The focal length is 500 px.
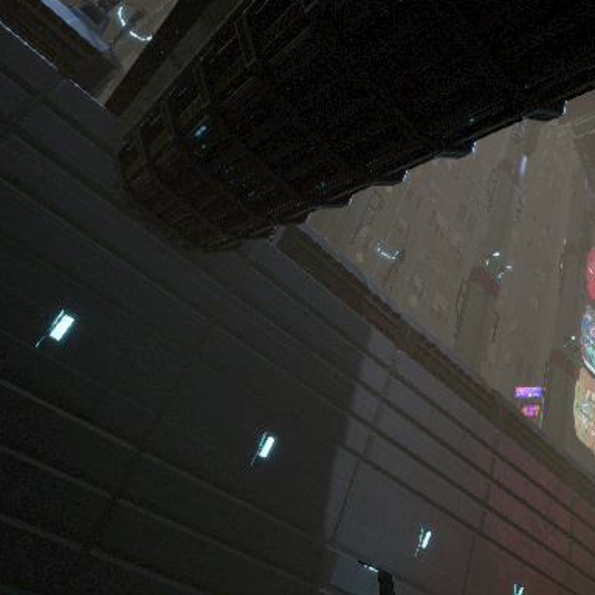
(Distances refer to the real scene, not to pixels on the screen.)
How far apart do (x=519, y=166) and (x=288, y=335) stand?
85.0 ft

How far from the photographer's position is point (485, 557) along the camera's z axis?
17.6m

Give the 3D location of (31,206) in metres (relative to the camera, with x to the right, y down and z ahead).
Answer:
(-5.39, -1.90, 10.35)

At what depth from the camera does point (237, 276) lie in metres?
13.3

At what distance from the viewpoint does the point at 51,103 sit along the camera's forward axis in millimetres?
10838

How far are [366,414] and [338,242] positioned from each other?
8.60m

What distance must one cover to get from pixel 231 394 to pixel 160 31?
27.1 ft

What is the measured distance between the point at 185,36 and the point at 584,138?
1332 inches

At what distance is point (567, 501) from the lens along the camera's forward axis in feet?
68.7

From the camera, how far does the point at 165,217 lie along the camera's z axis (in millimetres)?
11582

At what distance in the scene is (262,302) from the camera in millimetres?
13334

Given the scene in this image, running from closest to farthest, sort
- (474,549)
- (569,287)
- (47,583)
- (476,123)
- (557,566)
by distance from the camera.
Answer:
(476,123), (47,583), (474,549), (557,566), (569,287)

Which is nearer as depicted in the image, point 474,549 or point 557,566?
point 474,549

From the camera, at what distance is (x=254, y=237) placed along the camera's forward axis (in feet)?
35.6

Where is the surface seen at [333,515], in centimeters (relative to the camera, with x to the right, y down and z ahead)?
(104, 582, 1406)

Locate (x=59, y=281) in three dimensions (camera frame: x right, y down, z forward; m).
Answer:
(-4.93, -0.40, 10.71)

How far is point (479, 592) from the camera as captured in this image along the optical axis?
1714 cm

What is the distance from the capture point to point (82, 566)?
33.7ft

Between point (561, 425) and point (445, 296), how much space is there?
11.2m

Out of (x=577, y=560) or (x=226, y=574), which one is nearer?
(x=226, y=574)

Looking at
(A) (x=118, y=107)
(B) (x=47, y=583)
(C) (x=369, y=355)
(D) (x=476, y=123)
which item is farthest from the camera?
(C) (x=369, y=355)

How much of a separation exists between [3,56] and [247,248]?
6759 mm

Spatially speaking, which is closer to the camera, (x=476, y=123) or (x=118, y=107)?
(x=476, y=123)
